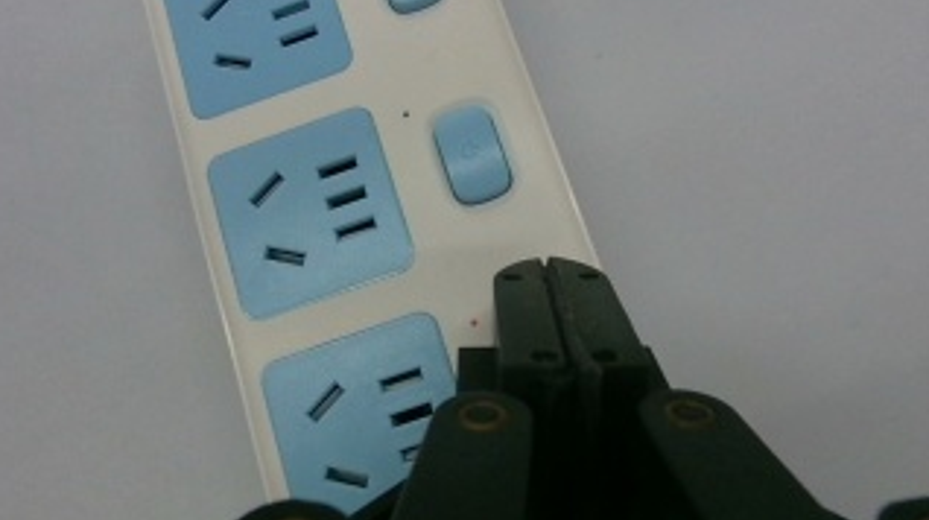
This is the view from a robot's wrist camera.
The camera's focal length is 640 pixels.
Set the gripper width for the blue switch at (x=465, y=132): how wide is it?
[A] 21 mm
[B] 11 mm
B

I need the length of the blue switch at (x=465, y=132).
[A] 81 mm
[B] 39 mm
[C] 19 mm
C

